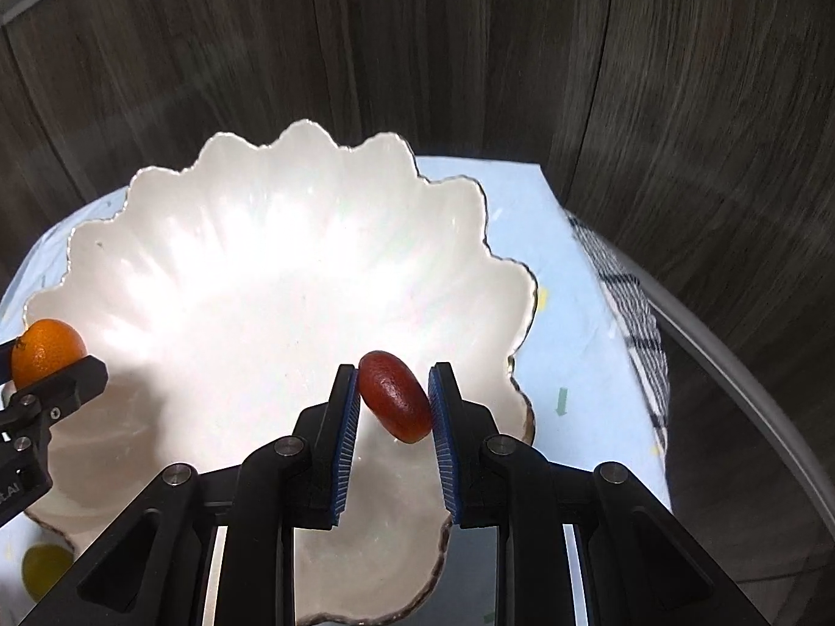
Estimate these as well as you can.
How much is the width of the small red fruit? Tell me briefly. Looks like 1.7 cm.
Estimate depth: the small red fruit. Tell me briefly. 10.3 cm or so.
